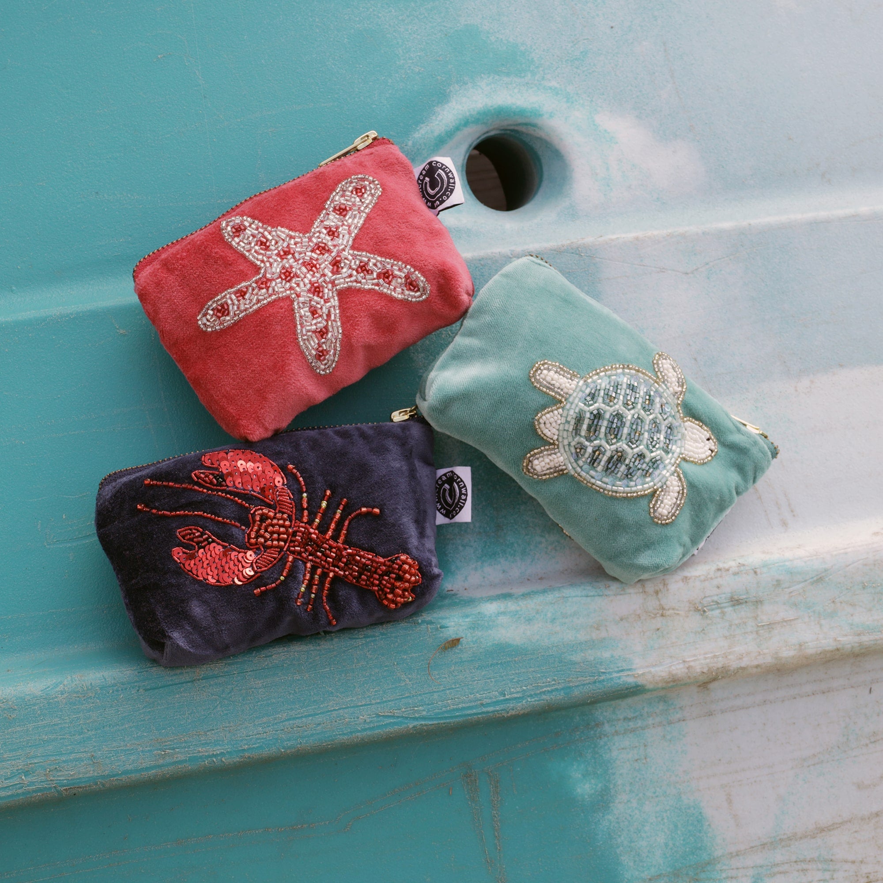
Measured from the camera, the spot at pixel <521, 585> is 0.43 metres away.
The estimated depth of the red sequin lobster motif located at <281, 535> from the camera is 0.39 metres.
Seen from the camera, the turtle shell located at <621, 431> lies at a depth of 0.39 metres.
By my estimate, the navy velvet coin purse located at <273, 538> is 0.39 metres from the camera.
